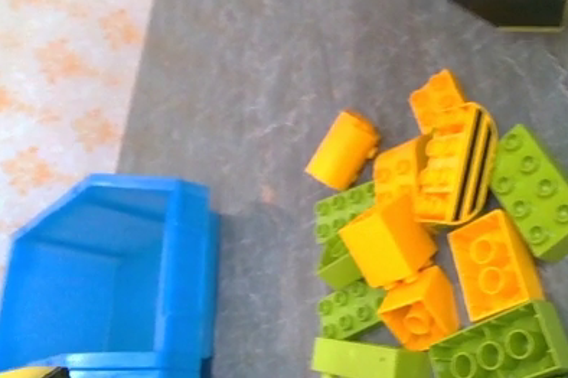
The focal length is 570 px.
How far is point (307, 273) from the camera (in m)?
0.408
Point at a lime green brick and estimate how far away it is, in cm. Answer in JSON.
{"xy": [555, 218], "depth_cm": 25.9}
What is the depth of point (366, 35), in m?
0.429
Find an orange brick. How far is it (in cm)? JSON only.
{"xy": [495, 261], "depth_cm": 27.8}
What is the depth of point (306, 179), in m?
0.436
